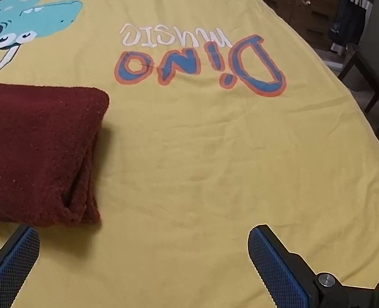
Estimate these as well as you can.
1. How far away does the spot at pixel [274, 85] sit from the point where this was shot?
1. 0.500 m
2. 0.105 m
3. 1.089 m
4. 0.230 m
1
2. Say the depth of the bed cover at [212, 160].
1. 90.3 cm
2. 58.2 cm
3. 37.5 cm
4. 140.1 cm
3
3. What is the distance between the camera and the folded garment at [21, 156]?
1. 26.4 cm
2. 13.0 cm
1
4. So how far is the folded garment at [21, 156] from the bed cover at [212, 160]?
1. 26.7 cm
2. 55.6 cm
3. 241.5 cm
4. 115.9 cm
1
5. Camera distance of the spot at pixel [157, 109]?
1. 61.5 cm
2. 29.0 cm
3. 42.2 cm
3
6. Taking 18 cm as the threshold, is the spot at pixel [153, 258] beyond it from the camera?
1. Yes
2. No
1
